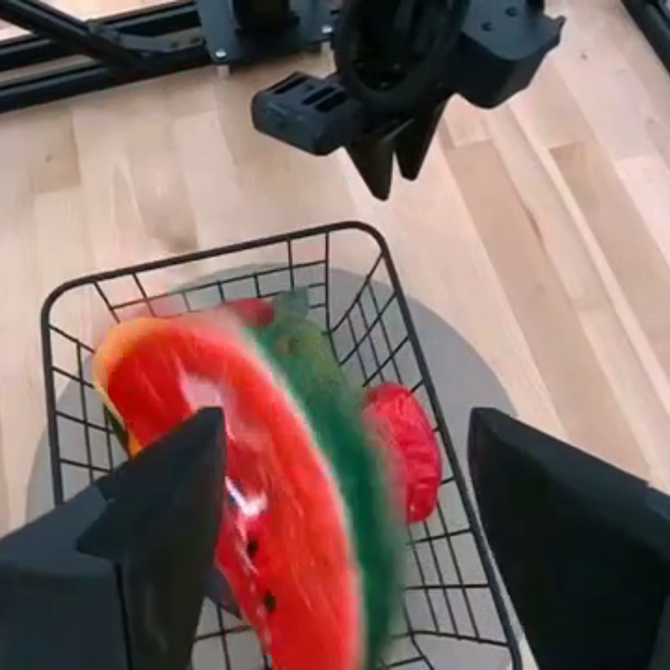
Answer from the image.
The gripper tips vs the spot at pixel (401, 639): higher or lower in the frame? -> higher
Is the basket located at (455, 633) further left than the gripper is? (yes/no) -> no
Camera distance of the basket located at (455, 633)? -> 41.2 centimetres
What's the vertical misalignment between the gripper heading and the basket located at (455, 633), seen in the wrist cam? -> 28.5 centimetres down
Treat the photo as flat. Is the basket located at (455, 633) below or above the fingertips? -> below
